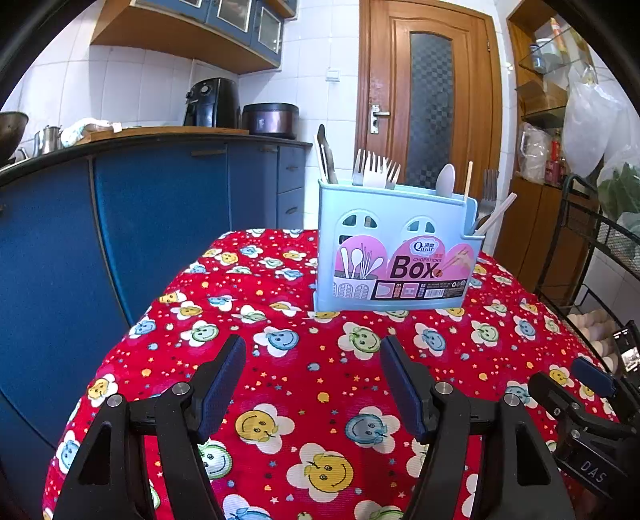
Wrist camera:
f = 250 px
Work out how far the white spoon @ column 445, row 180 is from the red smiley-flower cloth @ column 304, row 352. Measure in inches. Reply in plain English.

distance from the white spoon @ column 445, row 180 to the red smiley-flower cloth @ column 304, row 352 is roughly 8.2 inches

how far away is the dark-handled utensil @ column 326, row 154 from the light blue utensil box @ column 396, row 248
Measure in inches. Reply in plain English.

The distance from the light blue utensil box @ column 396, row 248 to the dark-handled utensil @ column 326, row 154 is 4.8 inches.

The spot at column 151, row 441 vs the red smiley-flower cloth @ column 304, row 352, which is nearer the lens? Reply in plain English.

In the comparison between the spot at column 151, row 441 and the red smiley-flower cloth @ column 304, row 352, the closer to the camera is the spot at column 151, row 441.

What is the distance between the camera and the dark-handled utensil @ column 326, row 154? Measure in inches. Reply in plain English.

In this image, the depth of the dark-handled utensil @ column 326, row 154 is roughly 9.5 inches.

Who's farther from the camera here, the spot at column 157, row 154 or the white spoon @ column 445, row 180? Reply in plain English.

As for the spot at column 157, row 154 and the white spoon @ column 445, row 180, the farther away is the spot at column 157, row 154.

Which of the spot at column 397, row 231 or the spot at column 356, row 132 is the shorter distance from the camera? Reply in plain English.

Checking the spot at column 397, row 231 against the spot at column 356, row 132, the one with less depth is the spot at column 397, row 231.

